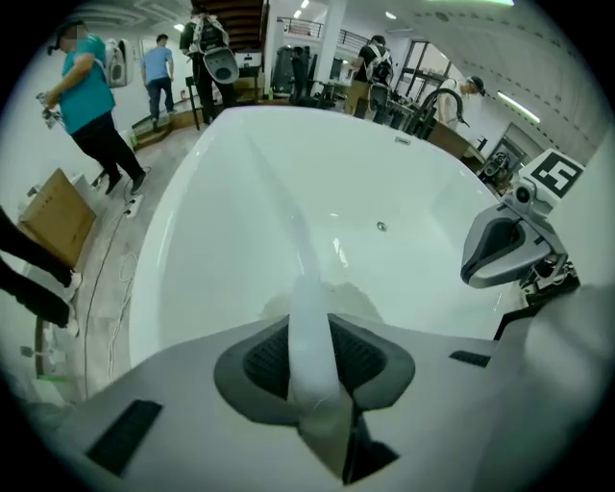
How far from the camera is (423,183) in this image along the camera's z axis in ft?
2.401

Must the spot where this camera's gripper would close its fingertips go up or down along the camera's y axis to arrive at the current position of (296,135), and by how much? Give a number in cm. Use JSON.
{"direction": "up", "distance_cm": 42.0}

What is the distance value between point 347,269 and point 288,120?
58.5cm

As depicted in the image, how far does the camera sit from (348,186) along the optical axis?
2.080 ft

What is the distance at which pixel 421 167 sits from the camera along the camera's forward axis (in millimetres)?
641

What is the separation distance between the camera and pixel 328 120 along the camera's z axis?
408 millimetres

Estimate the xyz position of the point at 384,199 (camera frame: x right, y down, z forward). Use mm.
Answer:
(429, -258, 752)

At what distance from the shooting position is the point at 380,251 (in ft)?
2.183

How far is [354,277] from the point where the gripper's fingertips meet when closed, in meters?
0.500

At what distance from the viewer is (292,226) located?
0.600 meters

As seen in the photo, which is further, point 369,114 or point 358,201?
point 358,201

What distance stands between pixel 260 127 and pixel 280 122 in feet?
0.206

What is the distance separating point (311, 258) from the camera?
57.0cm

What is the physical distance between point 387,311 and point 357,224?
0.438 m

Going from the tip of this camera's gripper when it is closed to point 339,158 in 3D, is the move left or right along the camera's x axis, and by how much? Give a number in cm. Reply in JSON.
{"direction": "right", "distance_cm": 11.2}

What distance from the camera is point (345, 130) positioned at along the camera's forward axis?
1.454 feet

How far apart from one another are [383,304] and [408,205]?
690 millimetres

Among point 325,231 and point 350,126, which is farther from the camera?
point 325,231

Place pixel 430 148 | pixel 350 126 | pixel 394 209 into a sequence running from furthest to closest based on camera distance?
pixel 394 209, pixel 430 148, pixel 350 126

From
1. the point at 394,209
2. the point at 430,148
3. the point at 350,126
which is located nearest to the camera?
the point at 350,126

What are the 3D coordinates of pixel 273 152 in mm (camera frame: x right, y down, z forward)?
(-122, -315, 439)

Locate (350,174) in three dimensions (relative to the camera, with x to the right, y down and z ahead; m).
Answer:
(0.179, -0.308, 0.587)

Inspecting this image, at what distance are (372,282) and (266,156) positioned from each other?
24.86 inches

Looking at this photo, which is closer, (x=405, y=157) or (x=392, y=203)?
(x=405, y=157)

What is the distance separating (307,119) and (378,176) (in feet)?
1.372

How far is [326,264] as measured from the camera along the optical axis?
0.575 metres

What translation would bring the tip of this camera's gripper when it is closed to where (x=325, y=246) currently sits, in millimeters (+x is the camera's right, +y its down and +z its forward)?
(61, -46, 512)
